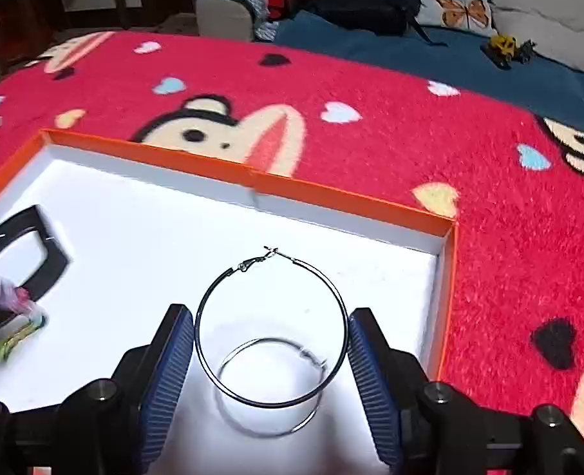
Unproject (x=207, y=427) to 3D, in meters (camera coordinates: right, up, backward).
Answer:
(-0.033, -0.078, -0.147)

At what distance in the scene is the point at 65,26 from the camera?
2.106 m

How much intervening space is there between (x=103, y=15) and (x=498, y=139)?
2.530 m

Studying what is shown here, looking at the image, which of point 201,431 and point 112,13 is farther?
point 112,13

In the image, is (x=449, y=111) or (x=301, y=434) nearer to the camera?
(x=301, y=434)

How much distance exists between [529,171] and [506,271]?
0.302 feet

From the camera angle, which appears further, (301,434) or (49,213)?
(49,213)

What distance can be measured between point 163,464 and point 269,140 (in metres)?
0.205

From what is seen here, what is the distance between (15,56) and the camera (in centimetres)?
176.5

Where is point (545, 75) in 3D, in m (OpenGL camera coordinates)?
(0.776, 0.468, -0.944)

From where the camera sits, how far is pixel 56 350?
0.537 feet

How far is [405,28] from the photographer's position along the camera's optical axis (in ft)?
3.340

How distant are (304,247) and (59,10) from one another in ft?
9.303

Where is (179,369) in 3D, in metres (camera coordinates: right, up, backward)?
(-0.031, -0.037, -0.103)

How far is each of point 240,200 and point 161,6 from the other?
2200 mm

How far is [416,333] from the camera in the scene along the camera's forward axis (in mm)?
172

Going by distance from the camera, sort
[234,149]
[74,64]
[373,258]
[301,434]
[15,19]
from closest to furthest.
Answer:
1. [301,434]
2. [373,258]
3. [234,149]
4. [74,64]
5. [15,19]

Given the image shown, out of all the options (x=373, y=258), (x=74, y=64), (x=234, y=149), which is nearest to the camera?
(x=373, y=258)

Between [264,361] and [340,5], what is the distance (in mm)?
1143

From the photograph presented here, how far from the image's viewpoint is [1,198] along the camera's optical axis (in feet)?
0.700

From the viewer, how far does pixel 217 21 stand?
1008 mm

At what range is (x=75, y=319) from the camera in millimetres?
175

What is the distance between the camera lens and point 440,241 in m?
0.189
